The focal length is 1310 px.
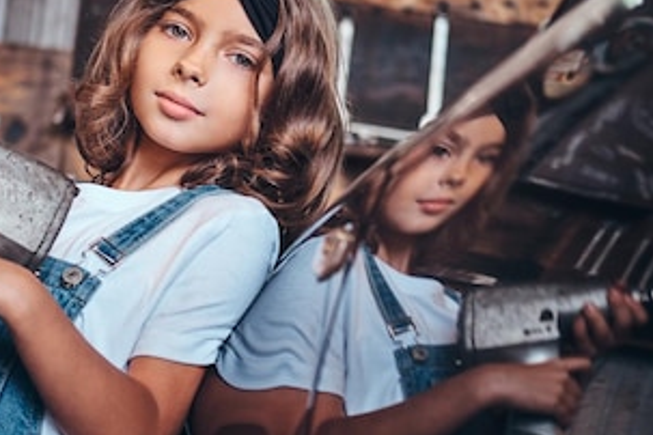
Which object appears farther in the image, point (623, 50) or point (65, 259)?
point (65, 259)

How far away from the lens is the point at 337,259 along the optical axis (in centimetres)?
83

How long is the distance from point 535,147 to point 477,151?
0.05m

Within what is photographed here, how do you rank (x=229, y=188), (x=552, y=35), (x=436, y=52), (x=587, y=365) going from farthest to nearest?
(x=436, y=52) → (x=229, y=188) → (x=552, y=35) → (x=587, y=365)

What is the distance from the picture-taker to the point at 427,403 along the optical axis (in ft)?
2.28

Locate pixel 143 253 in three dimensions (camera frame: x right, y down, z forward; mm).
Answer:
(-183, 36, 1297)

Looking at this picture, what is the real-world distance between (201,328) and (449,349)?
21.8 inches

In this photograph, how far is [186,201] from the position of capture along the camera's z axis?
1.36 metres

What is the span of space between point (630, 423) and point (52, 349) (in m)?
0.66

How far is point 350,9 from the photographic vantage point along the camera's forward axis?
3690mm

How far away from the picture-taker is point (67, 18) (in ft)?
12.2

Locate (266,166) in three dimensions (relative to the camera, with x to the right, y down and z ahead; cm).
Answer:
(-7, -6, 152)

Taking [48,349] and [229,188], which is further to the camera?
[229,188]

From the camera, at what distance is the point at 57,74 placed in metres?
3.67

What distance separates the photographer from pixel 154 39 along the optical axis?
4.93 feet

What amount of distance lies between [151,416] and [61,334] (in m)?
0.11

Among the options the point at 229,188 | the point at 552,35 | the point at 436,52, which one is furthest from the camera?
the point at 436,52

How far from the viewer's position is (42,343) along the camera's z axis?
117 centimetres

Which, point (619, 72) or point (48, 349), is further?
point (48, 349)

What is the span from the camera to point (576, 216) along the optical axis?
663 millimetres

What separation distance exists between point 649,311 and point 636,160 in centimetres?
7

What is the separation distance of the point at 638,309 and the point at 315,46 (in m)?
0.95

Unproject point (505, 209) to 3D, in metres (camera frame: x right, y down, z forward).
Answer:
(0.09, 0.00, 0.70)
